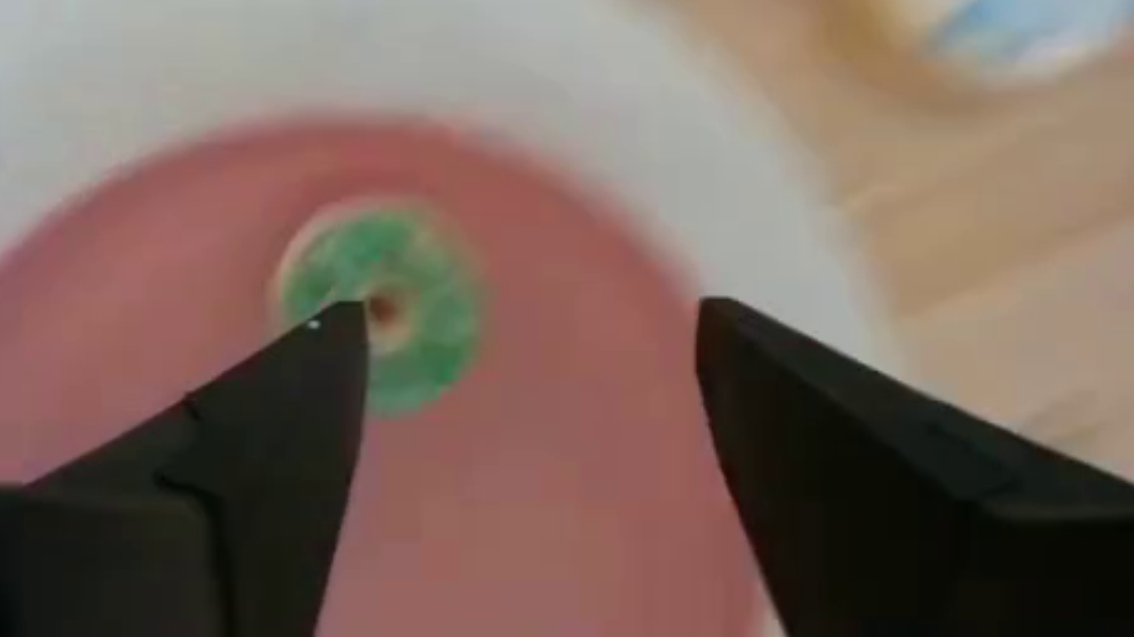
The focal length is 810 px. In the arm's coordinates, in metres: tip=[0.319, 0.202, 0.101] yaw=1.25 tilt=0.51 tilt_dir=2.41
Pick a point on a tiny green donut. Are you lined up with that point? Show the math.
Tiny green donut: pixel (374, 255)
Spot straight below the gripper: (434, 320)
Gap right in the image ≈ -0.015 m
Gap up in the image ≈ 0.015 m
Image right, in the arm's axes = (cos(yaw), sin(yaw)) = (cos(1.25), sin(1.25)) = (0.315, 0.949)
Image up, in the arm's axes = (-sin(yaw), cos(yaw)) = (-0.949, 0.315)
Move = gap right × image right + gap up × image up = -0.015 × (0.315, 0.949) + 0.015 × (-0.949, 0.315) = (-0.019, -0.010) m
Target = tip + move = (0.319, 0.202) + (-0.019, -0.010) = (0.300, 0.192) m
Length of the move = √((-0.019)² + (-0.010)²) = 0.021 m
Lined up (within 0.02 m)? 0.021 ≥ 0.02, so no
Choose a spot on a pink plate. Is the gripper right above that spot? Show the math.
Pink plate: pixel (540, 528)
Spot straight below the gripper: (434, 320)
Gap right in the image ≈ 0.029 m
Gap up in the image ≈ -0.053 m
Image right, in the arm's axes = (cos(yaw), sin(yaw)) = (cos(1.25), sin(1.25)) = (0.315, 0.949)
Image up, in the arm's axes = (-sin(yaw), cos(yaw)) = (-0.949, 0.315)
Move = gap right × image right + gap up × image up = 0.029 × (0.315, 0.949) + (-0.053) × (-0.949, 0.315) = (0.059, 0.011) m
Target = tip + move = (0.319, 0.202) + (0.059, 0.011) = (0.378, 0.213) m
Length of the move = √(0.059² + 0.011²) = 0.060 m
Lined up (within 0.02 m)? 0.060 ≥ 0.02, so no
